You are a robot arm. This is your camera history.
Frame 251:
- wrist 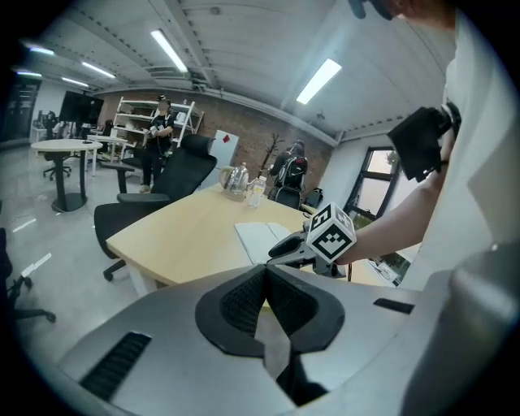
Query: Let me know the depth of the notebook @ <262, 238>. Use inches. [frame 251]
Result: 17.5 inches
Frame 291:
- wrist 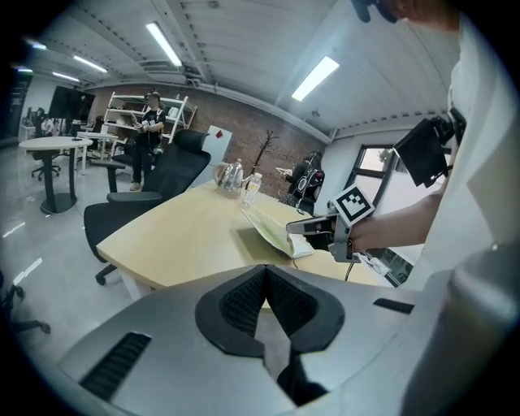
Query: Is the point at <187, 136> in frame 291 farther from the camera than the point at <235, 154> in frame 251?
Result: no
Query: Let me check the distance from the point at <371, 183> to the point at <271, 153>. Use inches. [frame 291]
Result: 99.1 inches
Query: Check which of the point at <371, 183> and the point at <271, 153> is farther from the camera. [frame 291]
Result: the point at <271, 153>
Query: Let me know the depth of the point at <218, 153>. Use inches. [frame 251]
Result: 102.0 inches
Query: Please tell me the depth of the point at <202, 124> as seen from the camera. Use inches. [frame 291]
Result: 107.2 inches
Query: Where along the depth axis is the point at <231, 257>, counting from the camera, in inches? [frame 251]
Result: 11.9 inches
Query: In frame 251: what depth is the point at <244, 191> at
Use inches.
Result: 30.6 inches
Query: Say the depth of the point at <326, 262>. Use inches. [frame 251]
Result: 8.1 inches
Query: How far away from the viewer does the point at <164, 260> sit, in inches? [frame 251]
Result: 8.1 inches
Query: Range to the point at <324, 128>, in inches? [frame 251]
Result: 114.7 inches
